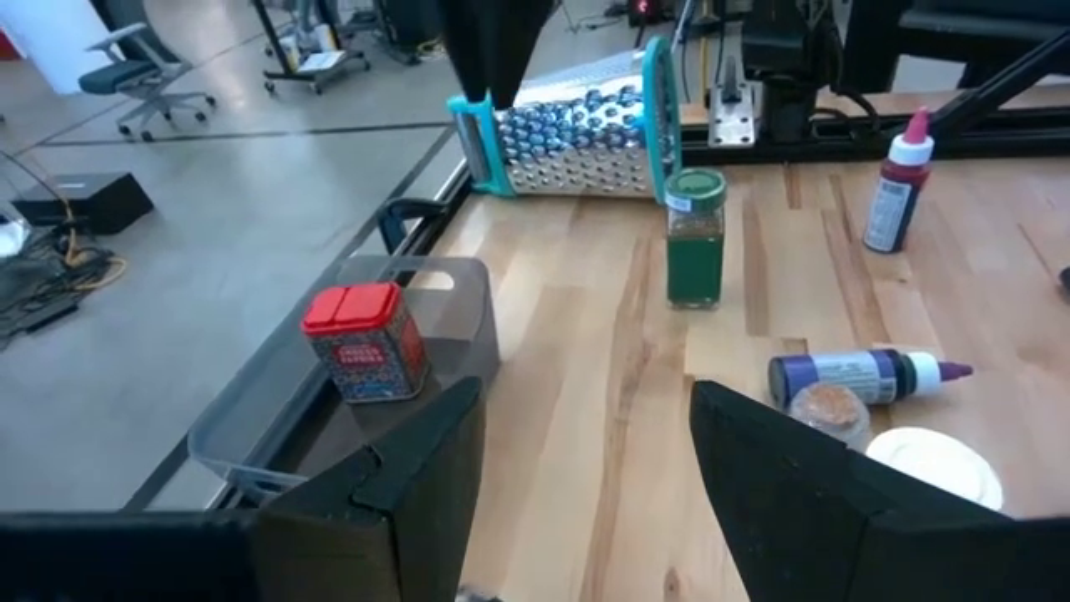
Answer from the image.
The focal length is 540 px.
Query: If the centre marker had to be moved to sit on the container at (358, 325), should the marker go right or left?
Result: Left.
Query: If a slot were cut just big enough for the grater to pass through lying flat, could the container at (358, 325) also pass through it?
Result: Yes.
